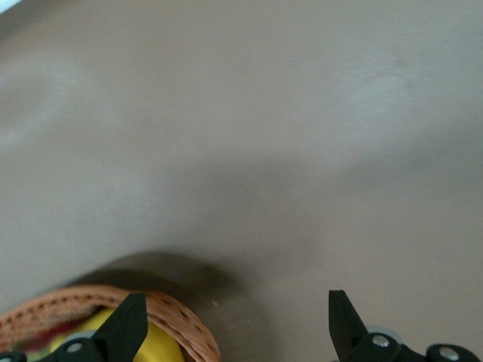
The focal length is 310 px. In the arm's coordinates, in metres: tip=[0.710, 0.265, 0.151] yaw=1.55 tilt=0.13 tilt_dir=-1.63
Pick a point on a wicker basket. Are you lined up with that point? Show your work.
Wicker basket: at (72, 303)
Where the gripper would land: (265, 225)
Error right in the picture ≈ -0.168 m
Error up in the picture ≈ -0.058 m
Picture right, in the arm's axes = (cos(yaw), sin(yaw)) = (cos(1.55), sin(1.55)) = (0.021, 1.000)
Picture up, in the arm's axes = (-sin(yaw), cos(yaw)) = (-1.000, 0.021)
Move = error right × picture right + error up × picture up = -0.168 × (0.021, 1.000) + (-0.058) × (-1.000, 0.021) = (0.054, -0.169) m
New position = tip + move = (0.710, 0.265) + (0.054, -0.169) = (0.764, 0.096) m
Distance to move = √(0.054² + (-0.169)²) = 0.177 m
Lined up (within 0.02 m)? 0.177 ≥ 0.02, so no
